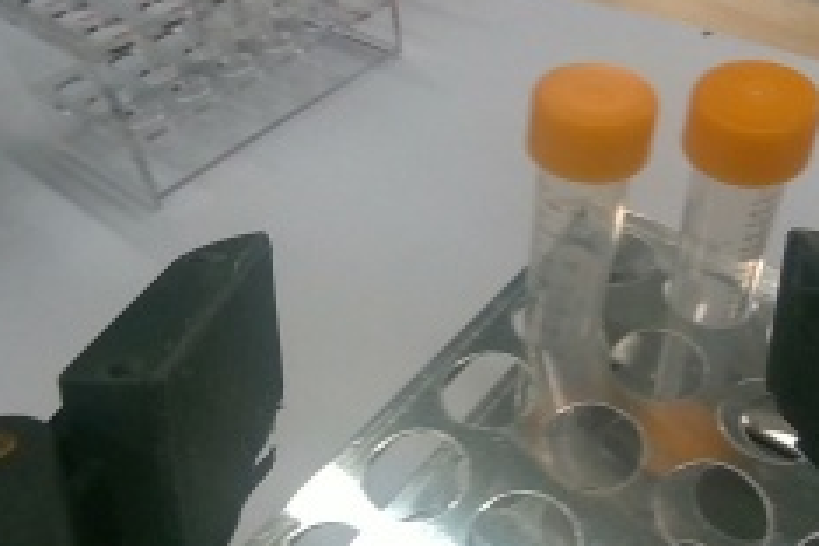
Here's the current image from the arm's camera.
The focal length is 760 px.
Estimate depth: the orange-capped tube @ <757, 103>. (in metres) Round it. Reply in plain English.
The distance from the camera to the orange-capped tube @ <757, 103> is 0.12 m.
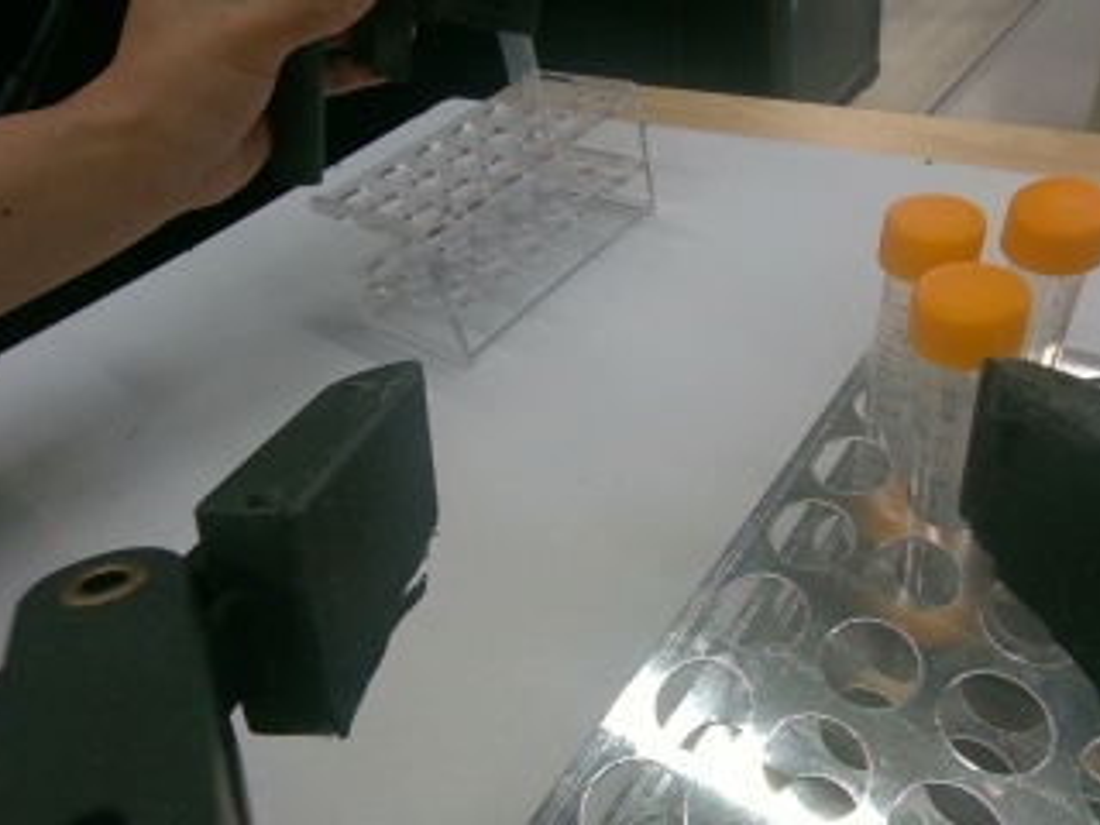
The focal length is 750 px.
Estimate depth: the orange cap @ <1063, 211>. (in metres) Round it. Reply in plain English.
The distance from the camera to the orange cap @ <1063, 211> is 0.15 m.
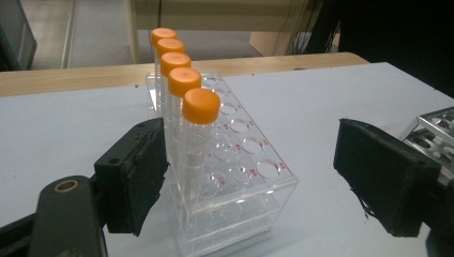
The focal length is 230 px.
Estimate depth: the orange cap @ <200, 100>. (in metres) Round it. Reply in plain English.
The distance from the camera to the orange cap @ <200, 100> is 0.13 m.
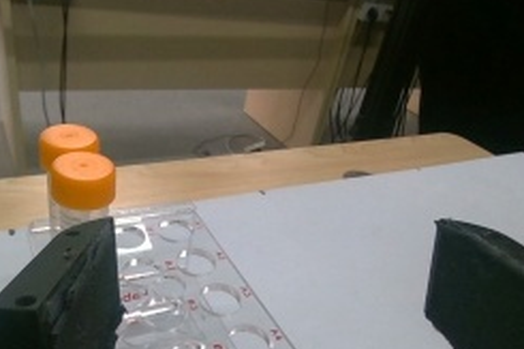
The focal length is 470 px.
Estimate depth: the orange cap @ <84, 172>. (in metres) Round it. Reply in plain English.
The distance from the camera to the orange cap @ <84, 172> is 0.15 m.
